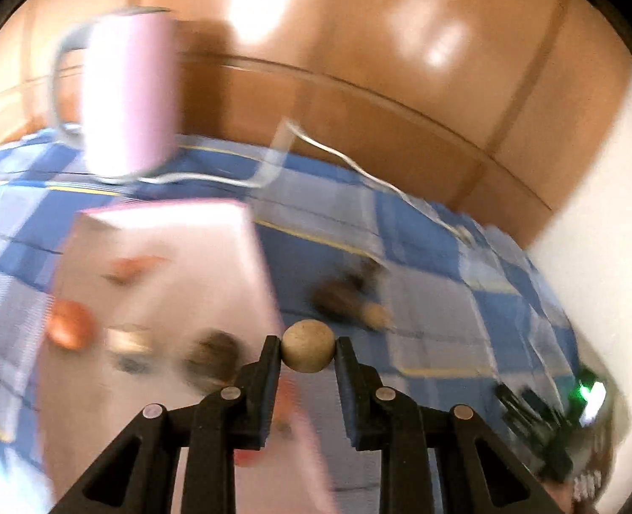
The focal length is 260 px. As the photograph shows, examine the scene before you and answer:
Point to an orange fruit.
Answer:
(70, 324)

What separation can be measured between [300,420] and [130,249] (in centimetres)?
21.8

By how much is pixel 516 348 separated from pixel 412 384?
252mm

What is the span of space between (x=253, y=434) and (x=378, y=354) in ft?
0.650

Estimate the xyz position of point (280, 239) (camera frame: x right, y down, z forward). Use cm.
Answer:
(-4.0, -2.0, 29.0)

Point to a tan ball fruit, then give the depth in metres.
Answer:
[308,346], 0.104 metres

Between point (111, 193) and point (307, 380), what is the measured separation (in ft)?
1.063

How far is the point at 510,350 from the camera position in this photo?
304 mm

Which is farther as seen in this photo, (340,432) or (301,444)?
(340,432)

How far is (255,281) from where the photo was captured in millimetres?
211

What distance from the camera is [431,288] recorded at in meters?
0.330

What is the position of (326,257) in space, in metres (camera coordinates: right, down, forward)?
(0.013, 0.001, 0.299)

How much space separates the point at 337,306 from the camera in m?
0.232

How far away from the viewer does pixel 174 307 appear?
0.191 m

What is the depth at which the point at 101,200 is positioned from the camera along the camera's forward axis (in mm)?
241

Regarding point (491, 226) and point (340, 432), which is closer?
point (340, 432)

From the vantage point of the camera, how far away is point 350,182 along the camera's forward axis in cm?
42.6

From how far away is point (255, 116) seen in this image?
0.408 m

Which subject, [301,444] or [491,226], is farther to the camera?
[491,226]
